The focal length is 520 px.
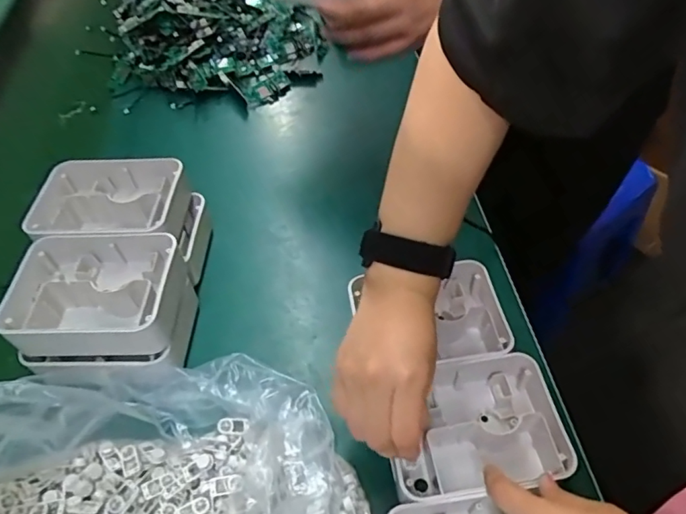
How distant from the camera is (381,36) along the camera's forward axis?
0.470 meters

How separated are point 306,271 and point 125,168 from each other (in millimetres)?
204

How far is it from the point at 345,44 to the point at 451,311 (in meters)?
0.271

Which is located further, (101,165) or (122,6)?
(122,6)

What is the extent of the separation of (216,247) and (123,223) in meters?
0.092

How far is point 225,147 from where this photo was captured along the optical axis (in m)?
0.666

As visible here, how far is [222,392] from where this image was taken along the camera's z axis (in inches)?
15.69

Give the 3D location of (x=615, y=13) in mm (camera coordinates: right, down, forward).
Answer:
(120, -107, 230)

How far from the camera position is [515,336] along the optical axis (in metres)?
0.427

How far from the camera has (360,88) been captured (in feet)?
2.350

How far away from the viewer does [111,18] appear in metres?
0.783

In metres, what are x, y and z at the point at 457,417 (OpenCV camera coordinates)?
(0.095, 0.132, 0.430)

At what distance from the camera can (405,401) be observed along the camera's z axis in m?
0.321

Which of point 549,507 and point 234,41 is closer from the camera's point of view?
point 549,507

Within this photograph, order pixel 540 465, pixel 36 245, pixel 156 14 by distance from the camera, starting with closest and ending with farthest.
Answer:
1. pixel 540 465
2. pixel 36 245
3. pixel 156 14

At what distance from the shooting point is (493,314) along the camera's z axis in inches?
17.79

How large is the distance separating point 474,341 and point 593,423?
0.389 feet

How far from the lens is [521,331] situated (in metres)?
0.428

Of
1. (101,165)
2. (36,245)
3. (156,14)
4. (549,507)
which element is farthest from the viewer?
(156,14)

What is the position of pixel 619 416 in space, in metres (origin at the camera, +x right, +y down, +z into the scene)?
(0.190, 0.110, 0.358)

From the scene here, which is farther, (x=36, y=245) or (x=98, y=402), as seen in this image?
(x=36, y=245)

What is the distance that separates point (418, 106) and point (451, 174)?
0.051 m

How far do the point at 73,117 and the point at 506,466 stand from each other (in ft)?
2.215
